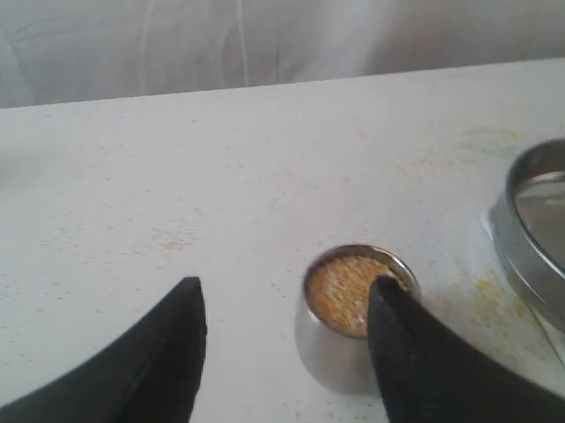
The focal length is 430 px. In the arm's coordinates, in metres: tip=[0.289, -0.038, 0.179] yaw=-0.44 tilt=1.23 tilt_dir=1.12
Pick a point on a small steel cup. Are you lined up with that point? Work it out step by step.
Small steel cup: at (334, 356)
Spot straight below the gripper: below the image
Error right in the image: about 0.033 m
Error up in the image: about 0.062 m
Image right, in the arm's axes = (cos(yaw), sin(yaw)) = (cos(-0.44), sin(-0.44)) = (0.905, -0.426)
Image up, in the arm's axes = (-sin(yaw), cos(yaw)) = (0.426, 0.905)
Move = error right * image right + error up * image up = 0.033 * (0.905, -0.426) + 0.062 * (0.426, 0.905) = (0.056, 0.042) m
New position = tip + move = (0.289, -0.038) + (0.056, 0.042) = (0.345, 0.004) m
Length of the move = sqrt(0.056^2 + 0.042^2) = 0.070 m
Lined up (within 0.02 m)? 0.070 >= 0.02, so no
